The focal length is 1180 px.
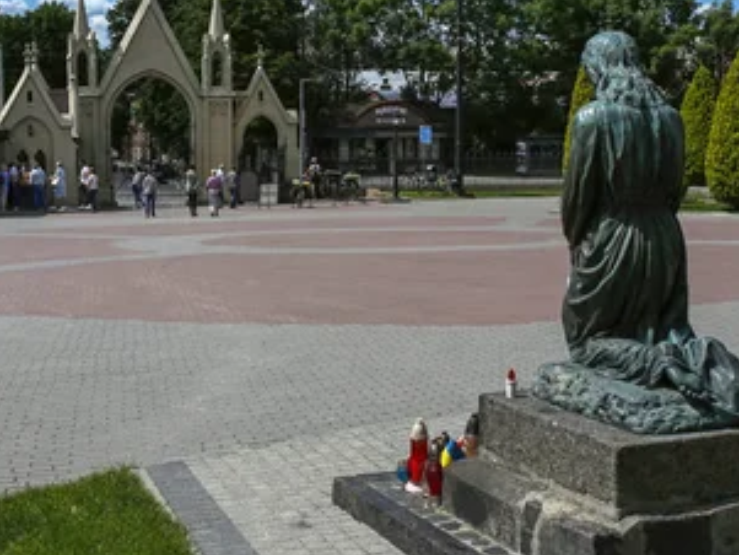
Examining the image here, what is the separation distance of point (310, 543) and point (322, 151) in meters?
59.2

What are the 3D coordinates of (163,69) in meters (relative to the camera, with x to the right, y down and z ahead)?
(-7.95, -7.99, 44.79)

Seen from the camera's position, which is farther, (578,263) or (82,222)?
(82,222)

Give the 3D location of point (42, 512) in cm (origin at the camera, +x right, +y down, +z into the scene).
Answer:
(-191, 136, 691)

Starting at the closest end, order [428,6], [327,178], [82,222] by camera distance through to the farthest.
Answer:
[82,222], [327,178], [428,6]

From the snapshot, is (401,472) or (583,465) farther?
(401,472)

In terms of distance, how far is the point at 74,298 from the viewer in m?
16.7

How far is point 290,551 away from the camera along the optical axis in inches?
249

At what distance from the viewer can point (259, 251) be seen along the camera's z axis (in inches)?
927

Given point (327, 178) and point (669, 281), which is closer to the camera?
point (669, 281)

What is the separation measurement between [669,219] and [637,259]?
0.28 m

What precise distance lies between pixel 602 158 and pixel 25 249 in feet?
67.6

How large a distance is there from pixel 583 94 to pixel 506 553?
103ft

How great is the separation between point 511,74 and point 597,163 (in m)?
58.3

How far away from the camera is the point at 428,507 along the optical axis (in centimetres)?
662

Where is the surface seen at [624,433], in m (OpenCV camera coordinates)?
(1.18, 0.72, 5.58)

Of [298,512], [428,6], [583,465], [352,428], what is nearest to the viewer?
[583,465]

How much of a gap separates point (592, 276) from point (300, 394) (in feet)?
15.7

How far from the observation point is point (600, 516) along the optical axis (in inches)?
214

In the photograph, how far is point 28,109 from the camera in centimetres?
4350

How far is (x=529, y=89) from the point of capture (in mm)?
64645

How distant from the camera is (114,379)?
1113cm

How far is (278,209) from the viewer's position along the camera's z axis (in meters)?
40.2
